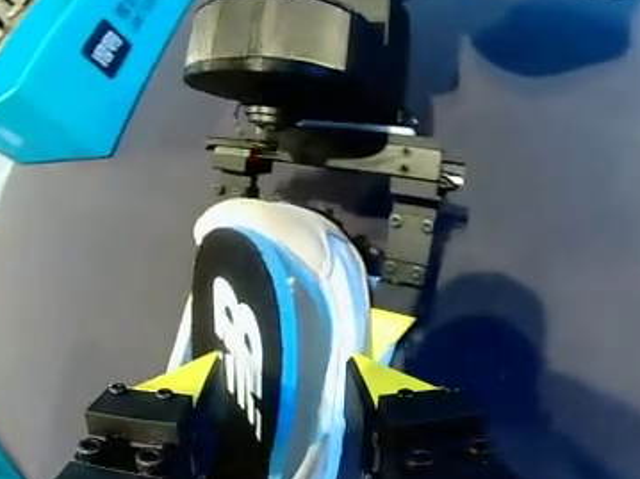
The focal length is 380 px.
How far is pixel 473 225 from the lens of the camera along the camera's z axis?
217 millimetres

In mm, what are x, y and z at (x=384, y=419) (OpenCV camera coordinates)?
(15, 41, 79)

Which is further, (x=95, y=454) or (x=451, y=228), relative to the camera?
(x=451, y=228)

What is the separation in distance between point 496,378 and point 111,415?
0.189m

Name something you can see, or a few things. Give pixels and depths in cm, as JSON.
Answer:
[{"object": "shoe", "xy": [262, 376], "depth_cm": 10.3}]

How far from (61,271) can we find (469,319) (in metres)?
0.389

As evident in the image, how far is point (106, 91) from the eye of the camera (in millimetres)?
341

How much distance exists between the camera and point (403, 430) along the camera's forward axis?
7.5cm

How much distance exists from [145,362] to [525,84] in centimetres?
36.0

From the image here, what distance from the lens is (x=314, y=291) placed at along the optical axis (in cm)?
12.8

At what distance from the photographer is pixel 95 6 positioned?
0.297m

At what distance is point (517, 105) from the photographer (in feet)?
0.753

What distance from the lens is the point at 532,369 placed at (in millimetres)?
179

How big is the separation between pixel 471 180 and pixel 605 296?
0.375ft

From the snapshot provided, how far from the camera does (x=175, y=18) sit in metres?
0.413

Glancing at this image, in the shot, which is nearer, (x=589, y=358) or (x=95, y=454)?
(x=95, y=454)

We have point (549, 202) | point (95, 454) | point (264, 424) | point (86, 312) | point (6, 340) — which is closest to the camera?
point (95, 454)

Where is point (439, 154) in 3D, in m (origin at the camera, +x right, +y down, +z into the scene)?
(0.048, -0.033, 0.142)
